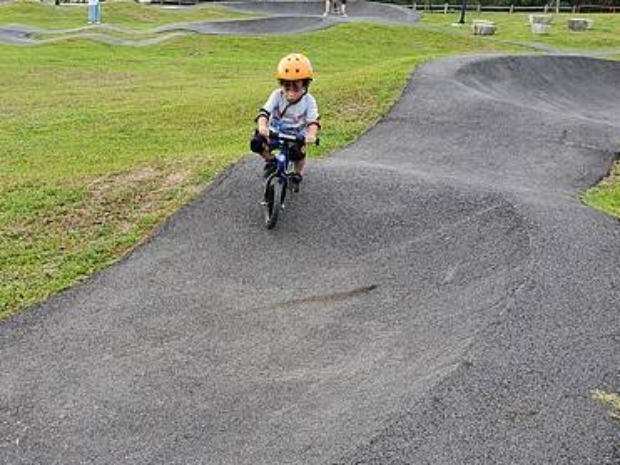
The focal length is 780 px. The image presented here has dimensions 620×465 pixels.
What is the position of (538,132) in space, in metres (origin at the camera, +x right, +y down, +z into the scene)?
(4.12, -1.79, 14.69)

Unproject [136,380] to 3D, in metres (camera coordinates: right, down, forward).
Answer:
(-1.44, 1.23, 6.37)

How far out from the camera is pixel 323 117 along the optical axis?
1516cm

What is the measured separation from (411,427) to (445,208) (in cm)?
490

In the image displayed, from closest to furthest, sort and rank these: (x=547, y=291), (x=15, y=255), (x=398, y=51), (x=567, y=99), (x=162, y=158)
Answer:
(x=547, y=291) < (x=15, y=255) < (x=162, y=158) < (x=567, y=99) < (x=398, y=51)

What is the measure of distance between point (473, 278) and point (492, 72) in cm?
1308

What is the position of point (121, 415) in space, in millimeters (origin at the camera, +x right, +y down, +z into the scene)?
(-1436, 1395, 5839)

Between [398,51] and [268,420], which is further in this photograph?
[398,51]

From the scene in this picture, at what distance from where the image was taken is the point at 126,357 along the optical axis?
6.76 metres

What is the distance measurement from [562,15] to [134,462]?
177 ft

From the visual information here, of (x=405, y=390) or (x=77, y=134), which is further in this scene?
(x=77, y=134)

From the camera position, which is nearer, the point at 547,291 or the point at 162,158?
the point at 547,291

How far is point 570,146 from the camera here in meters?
14.1

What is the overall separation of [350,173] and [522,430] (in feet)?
20.0

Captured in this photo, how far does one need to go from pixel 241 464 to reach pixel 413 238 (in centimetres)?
455

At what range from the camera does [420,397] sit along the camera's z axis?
5528 millimetres

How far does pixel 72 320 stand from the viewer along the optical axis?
7.46m

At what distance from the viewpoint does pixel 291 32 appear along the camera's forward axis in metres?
36.9

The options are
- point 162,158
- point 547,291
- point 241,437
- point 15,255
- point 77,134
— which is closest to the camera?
point 241,437

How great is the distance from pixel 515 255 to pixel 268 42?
2816 centimetres

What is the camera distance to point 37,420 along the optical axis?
5.79m

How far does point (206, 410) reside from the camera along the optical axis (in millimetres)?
5895

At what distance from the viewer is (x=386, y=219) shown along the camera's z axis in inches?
378
